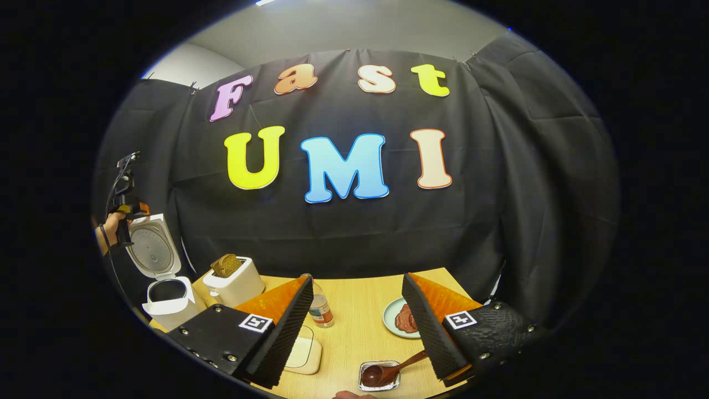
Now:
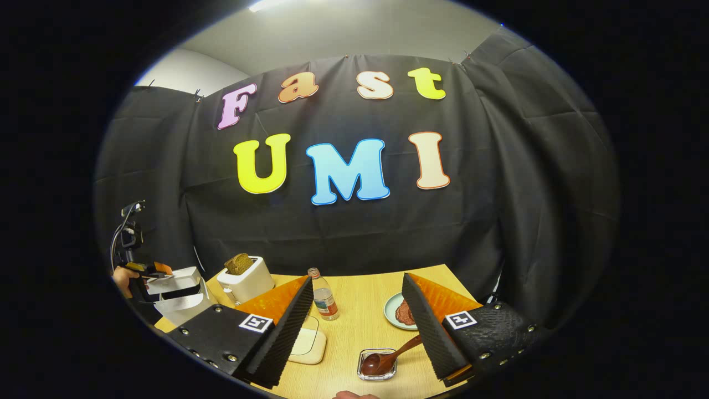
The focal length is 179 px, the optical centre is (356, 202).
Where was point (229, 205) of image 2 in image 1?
[218, 201]
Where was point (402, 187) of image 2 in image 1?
[402, 185]
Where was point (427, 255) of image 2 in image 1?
[426, 259]
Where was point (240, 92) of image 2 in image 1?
[235, 84]
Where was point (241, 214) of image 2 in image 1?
[230, 211]
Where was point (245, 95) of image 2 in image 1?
[240, 87]
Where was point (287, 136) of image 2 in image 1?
[281, 129]
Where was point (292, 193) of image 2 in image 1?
[284, 189]
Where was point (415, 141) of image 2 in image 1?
[417, 138]
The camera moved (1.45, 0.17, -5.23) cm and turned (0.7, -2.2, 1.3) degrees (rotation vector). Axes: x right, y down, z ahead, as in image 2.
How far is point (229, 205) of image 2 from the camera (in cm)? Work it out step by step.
In image 1: (218, 201)
Lens distortion: too large to triangulate
Depth by eye ~ 74.9 cm
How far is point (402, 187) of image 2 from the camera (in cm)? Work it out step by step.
In image 1: (402, 185)
Lens distortion: small
Without the rotation = (402, 185) rotated by (-0.7, 2.2, -1.3) degrees = (409, 186)
Shift in x = 409 - 402 = 7 px, too small to triangulate
Depth by eye ~ 76.5 cm
